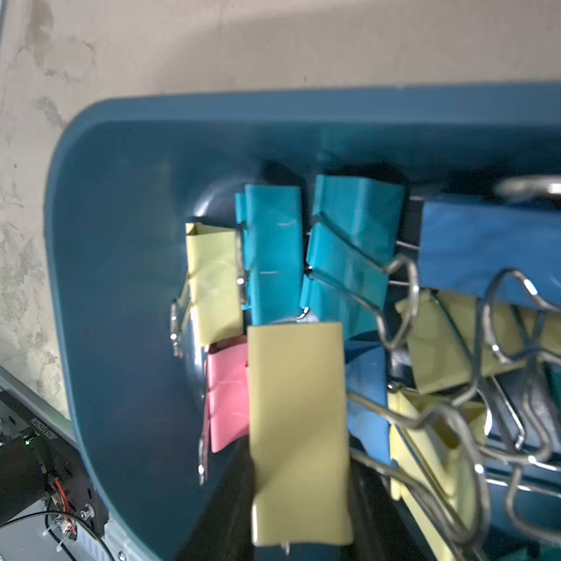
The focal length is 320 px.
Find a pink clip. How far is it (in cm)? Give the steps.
Pixel: (226, 363)
Edges: (226, 348), (228, 444)
Apparent size = √((228 − 226)² + (444 − 348)²) = 96 px
True size ≈ 4.8 cm
Depth = focal length × true size ÷ apparent size = 320 × 4.8 ÷ 96 = 16.0 cm
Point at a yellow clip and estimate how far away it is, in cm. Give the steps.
Pixel: (298, 378)
Edges: (250, 436), (348, 433)
Apparent size = √((348 − 250)² + (436 − 433)²) = 98 px
True size ≈ 2.5 cm
Depth = focal length × true size ÷ apparent size = 320 × 2.5 ÷ 98 = 8.2 cm
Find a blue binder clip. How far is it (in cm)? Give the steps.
Pixel: (269, 215)
Edges: (242, 255), (302, 253)
Apparent size = √((302 − 242)² + (255 − 253)²) = 60 px
True size ≈ 2.4 cm
Depth = focal length × true size ÷ apparent size = 320 × 2.4 ÷ 60 = 12.8 cm
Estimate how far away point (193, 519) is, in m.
0.14
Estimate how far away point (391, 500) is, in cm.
6.9
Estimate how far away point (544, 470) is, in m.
0.11
